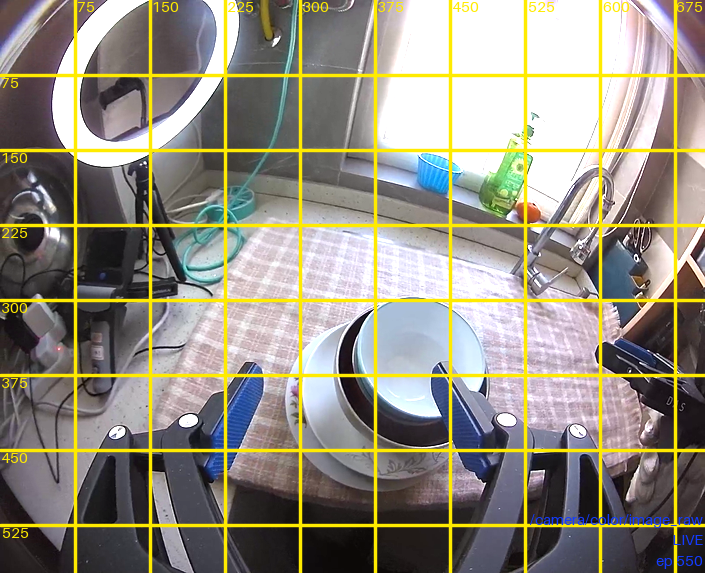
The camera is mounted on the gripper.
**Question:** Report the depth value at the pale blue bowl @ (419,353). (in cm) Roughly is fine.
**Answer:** 23 cm.

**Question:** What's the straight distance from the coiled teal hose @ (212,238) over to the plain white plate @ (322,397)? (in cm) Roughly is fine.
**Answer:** 39 cm.

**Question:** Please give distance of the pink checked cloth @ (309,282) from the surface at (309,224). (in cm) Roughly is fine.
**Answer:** 20 cm.

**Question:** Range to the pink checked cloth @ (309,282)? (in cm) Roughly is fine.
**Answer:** 40 cm.

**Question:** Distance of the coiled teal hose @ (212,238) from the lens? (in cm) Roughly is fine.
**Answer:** 48 cm.

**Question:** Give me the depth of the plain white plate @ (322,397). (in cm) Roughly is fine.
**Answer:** 25 cm.

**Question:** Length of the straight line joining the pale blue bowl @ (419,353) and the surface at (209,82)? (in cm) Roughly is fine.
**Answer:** 43 cm.

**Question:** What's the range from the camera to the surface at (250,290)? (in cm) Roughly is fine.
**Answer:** 37 cm.

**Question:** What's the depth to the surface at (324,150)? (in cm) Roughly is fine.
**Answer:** 53 cm.

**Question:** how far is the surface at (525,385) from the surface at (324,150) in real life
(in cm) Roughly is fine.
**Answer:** 60 cm.

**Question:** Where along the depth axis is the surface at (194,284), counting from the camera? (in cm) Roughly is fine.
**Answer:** 39 cm.

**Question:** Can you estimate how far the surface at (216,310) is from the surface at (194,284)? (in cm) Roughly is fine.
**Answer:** 10 cm.

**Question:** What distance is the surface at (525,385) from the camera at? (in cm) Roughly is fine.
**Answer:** 34 cm.

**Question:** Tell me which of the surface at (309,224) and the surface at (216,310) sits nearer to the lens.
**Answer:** The surface at (216,310).

